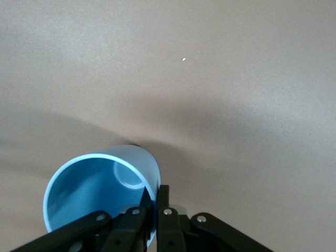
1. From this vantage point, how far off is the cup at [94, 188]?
It's about 0.190 meters away.
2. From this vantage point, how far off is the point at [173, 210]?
It's about 0.121 meters away.
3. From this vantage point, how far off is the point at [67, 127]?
It's about 0.221 meters away.
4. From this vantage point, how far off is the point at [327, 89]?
It's about 0.235 meters away.
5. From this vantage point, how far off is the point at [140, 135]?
It's about 0.230 meters away.
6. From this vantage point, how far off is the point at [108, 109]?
It's about 0.221 meters away.
